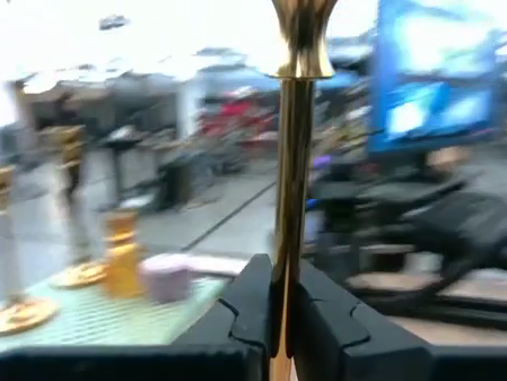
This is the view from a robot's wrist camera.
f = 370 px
(1) With fingers that open to 3 centimetres, is the purple puck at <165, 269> too wide for the gripper to close around it?
Solution: Yes.
(2) Left or right: which way does the gold candle stick holder at <27, 311> travel to reach the purple puck in this shot?
Solution: Right.
